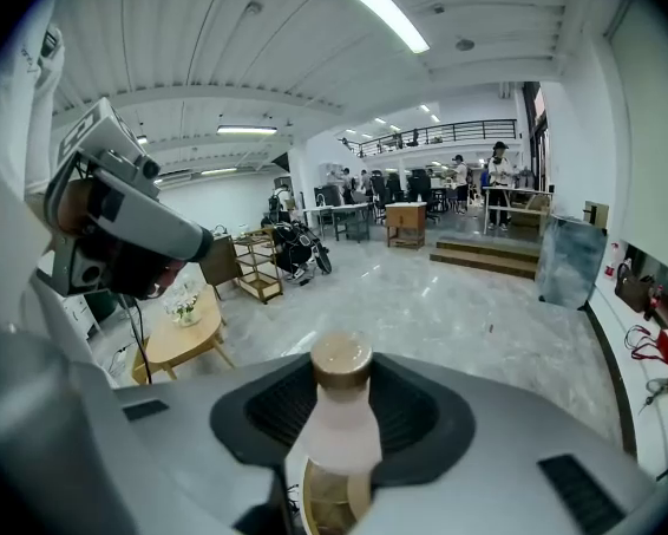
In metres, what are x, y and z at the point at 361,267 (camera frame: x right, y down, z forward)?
(0.384, 0.002, 2.448)

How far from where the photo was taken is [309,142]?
14.282 ft

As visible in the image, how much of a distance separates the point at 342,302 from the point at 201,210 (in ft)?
17.776

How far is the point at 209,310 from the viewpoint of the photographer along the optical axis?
3.376ft

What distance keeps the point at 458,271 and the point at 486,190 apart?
4.748 feet

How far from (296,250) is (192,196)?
4.701 meters

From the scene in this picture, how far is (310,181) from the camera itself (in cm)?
460.8

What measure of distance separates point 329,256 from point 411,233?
149.9 cm

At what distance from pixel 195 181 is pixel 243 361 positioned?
18.786 ft

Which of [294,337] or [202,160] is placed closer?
[294,337]

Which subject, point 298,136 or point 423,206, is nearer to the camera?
point 423,206

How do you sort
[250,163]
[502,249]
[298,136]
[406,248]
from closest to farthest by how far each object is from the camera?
[502,249] → [406,248] → [298,136] → [250,163]

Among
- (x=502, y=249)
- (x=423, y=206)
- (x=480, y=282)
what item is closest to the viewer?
(x=480, y=282)

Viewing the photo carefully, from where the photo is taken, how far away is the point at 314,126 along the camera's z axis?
3515 mm

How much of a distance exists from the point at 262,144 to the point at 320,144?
5.346ft

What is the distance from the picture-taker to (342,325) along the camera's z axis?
142.5cm

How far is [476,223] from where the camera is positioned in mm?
2877

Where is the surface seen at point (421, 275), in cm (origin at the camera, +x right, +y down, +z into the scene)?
(104.3, 10.2, 197.3)

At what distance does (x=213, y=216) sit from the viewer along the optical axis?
4812 millimetres

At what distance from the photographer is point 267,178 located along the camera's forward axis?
17.522 ft

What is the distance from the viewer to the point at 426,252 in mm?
2651

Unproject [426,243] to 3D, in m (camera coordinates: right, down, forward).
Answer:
(1.642, -0.418, 2.910)

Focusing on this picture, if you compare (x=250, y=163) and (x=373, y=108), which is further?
(x=250, y=163)
